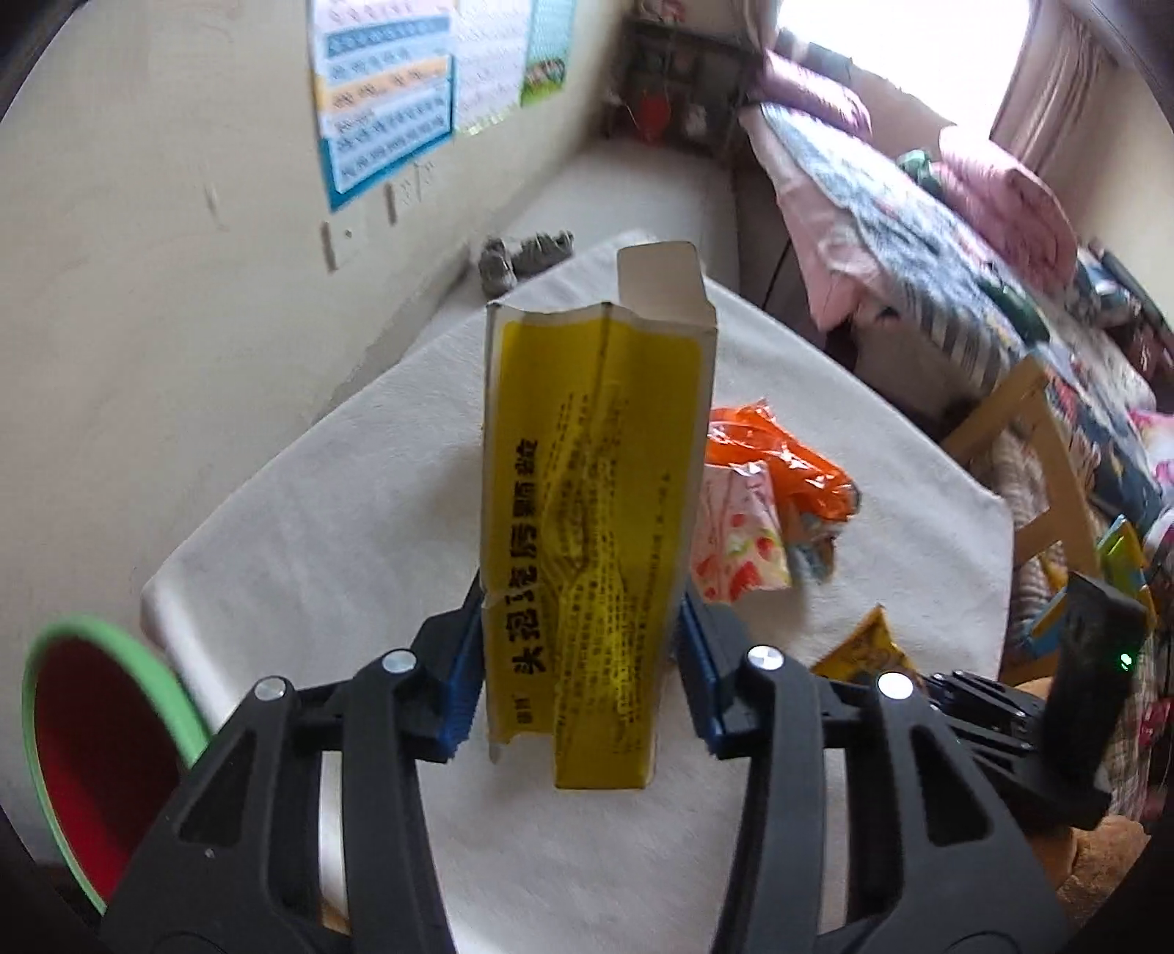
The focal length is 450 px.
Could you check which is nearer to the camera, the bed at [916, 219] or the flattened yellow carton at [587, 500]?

The flattened yellow carton.

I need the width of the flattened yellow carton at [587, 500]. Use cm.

4.4 cm.

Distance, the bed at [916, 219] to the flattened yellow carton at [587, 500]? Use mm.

1187 mm.

